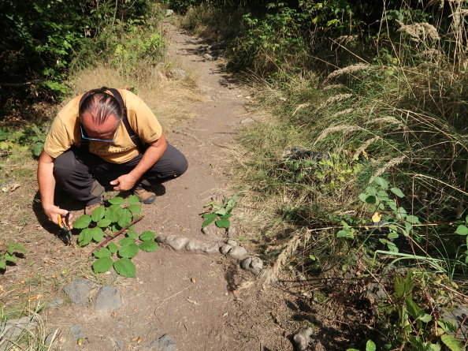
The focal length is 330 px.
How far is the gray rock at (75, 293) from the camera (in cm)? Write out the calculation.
Edge pixels: (63, 289), (91, 289)
Actual size: about 18.8 cm
Apparent size = 91 - 63 = 28 px
Distance from the camera = focal length * actual size / apparent size = 330 * 18.8 / 28 = 221.6 cm
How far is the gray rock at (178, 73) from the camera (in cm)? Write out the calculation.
Edge pixels: (168, 72), (187, 74)
Actual size: about 32.0 cm
Apparent size = sqrt((187 - 168)^2 + (74 - 72)^2) = 19 px
Distance from the camera = focal length * actual size / apparent size = 330 * 32.0 / 19 = 555.8 cm
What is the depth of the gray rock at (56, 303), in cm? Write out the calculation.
Edge pixels: (46, 306), (63, 299)
Actual size: about 12.0 cm
Apparent size = sqrt((63 - 46)^2 + (306 - 299)^2) = 18 px
Distance from the camera = focal length * actual size / apparent size = 330 * 12.0 / 18 = 220.0 cm
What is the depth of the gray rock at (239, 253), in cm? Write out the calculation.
Edge pixels: (228, 254), (248, 254)
Actual size: about 15.3 cm
Apparent size = 248 - 228 = 20 px
Distance from the camera = focal length * actual size / apparent size = 330 * 15.3 / 20 = 252.4 cm
